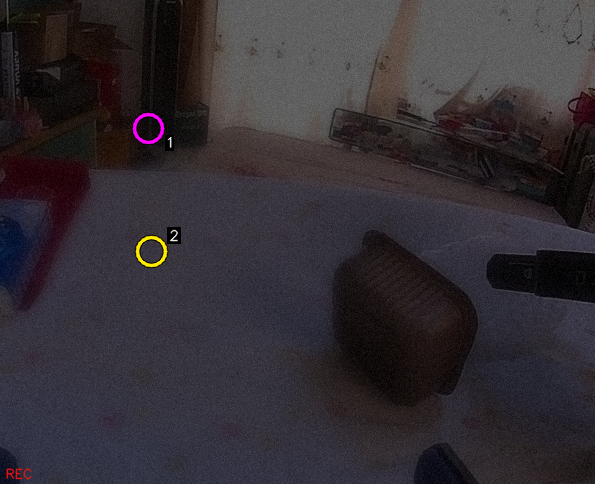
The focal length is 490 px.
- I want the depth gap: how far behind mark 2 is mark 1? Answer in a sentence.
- The offset in depth of mark 1 relative to mark 2 is 198.1 cm.
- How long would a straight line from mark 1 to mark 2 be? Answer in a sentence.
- The actual distance between mark 1 and mark 2 is close to 215.1 cm.
